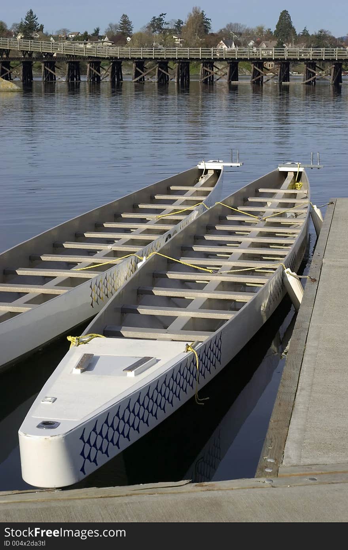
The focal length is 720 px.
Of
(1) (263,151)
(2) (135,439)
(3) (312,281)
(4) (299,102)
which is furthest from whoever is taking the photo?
(4) (299,102)

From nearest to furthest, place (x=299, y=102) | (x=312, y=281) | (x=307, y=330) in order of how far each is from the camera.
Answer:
(x=307, y=330), (x=312, y=281), (x=299, y=102)

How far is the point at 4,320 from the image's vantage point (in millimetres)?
8672

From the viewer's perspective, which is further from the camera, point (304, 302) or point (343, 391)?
point (304, 302)

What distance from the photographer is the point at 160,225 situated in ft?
41.7

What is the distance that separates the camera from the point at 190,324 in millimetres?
8312

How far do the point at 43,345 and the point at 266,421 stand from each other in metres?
2.84

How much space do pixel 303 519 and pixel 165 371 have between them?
219cm

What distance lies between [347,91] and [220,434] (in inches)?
2587

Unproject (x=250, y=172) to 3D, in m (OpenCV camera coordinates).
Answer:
(2.44, -3.28, 22.98)

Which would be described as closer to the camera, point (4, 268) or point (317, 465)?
point (317, 465)

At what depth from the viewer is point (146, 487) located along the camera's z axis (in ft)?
15.7

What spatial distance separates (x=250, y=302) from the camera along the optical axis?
27.3ft

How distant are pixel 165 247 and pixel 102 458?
5.07 m

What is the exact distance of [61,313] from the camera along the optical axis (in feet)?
28.7

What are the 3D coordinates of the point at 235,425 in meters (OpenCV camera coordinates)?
(0.62, 1.53, 7.35)

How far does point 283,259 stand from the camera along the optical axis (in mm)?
10273

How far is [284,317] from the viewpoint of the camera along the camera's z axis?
10578mm

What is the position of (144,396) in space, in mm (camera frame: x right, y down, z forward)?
(-245, 1013, 5992)

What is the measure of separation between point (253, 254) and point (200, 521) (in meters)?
7.47

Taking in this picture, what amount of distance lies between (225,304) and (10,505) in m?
5.22

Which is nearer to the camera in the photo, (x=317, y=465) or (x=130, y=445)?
(x=317, y=465)
